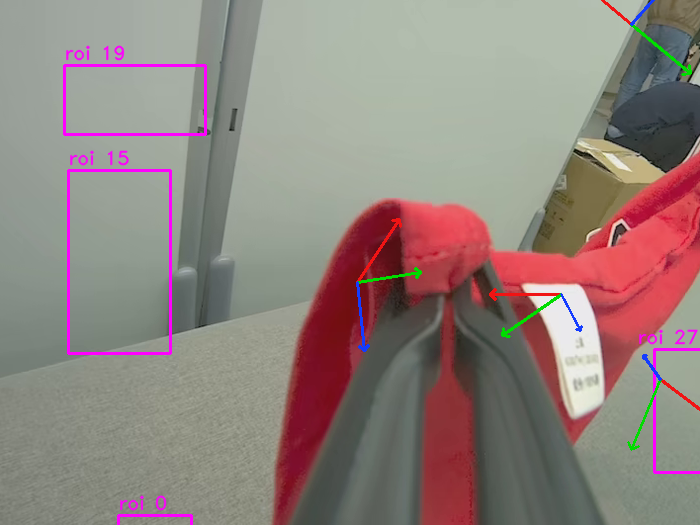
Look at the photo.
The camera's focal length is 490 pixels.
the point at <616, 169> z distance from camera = 46 inches
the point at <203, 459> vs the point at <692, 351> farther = the point at <692, 351>
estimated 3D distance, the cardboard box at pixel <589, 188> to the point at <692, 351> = 23 inches
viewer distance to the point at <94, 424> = 16 inches
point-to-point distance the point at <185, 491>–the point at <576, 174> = 46 inches
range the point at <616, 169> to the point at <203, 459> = 46 inches
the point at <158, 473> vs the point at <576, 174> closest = the point at <158, 473>
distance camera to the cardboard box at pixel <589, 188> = 47 inches
